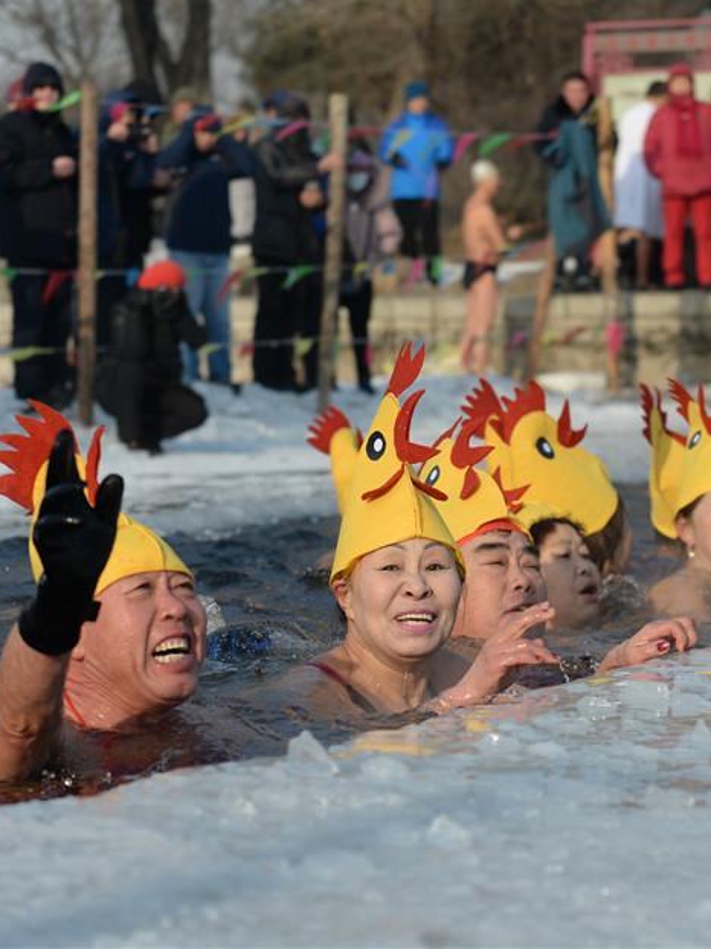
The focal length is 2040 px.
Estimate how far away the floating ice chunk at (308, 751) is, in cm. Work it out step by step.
Edges: (284, 760), (336, 760)
Real size ≈ 10.7 cm
Size in pixels = 336 − 284 = 52 px
Depth = focal length × real size / size in pixels = 2040 × 10.7 / 52 = 419.8 cm
